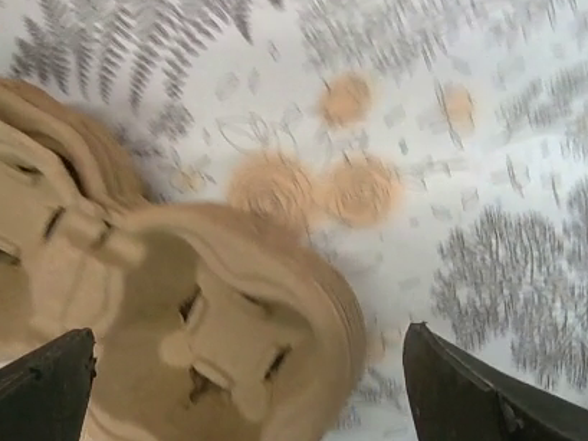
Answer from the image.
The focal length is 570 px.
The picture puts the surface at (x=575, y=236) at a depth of 0.22 meters.
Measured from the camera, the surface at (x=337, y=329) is 0.18 meters away.
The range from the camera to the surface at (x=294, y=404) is 0.19 meters.
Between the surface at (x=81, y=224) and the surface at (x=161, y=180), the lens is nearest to the surface at (x=81, y=224).
